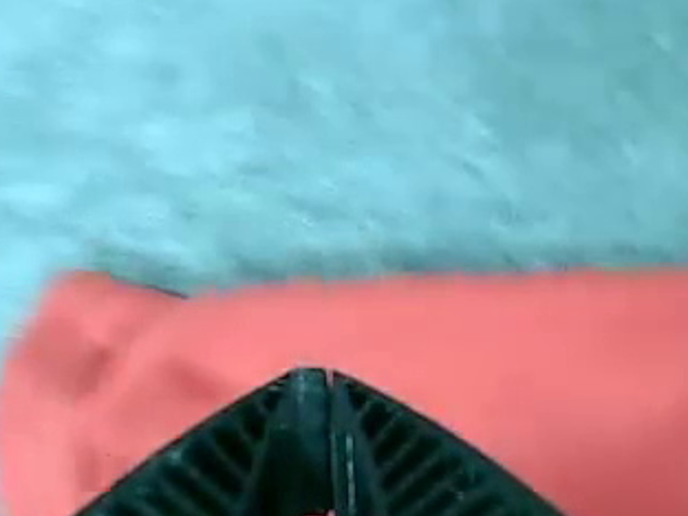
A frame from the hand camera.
how far apart the surface at x=278, y=157 and the surface at x=305, y=450
(Unit: centimeters) No need to be exact. Don't use digits.
Nine centimetres
How far off is the surface at x=686, y=159 from the surface at x=658, y=56? (Unit: centimeters) No need to be exact. Don't use digits.
Two centimetres
distance camera the surface at x=256, y=71
(Unit: centimeters) No need to be exact. Don't use digits.
Twenty centimetres
how far is the surface at x=556, y=192 from the surface at x=373, y=115 in real life
(Unit: centimeters) No need to be exact. Don't use digits.
Four centimetres
Figure out whether the surface at x=556, y=192 or the surface at x=305, y=450 is nearer the camera.
The surface at x=305, y=450
the depth at the surface at x=373, y=115? (Unit: centimeters) No need to be exact. Don't use digits.
Twenty centimetres
